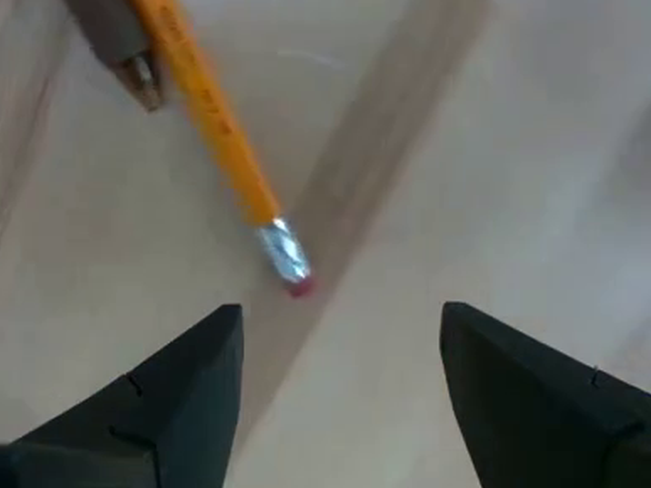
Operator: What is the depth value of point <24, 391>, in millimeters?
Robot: 127 millimeters.
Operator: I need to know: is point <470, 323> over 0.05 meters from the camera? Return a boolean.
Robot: True
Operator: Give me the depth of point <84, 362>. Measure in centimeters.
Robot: 12.7 centimeters.
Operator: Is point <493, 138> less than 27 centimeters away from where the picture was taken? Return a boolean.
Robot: True
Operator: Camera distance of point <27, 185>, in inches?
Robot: 4.4 inches.
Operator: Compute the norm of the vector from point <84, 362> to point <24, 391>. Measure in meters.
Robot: 0.016 meters.
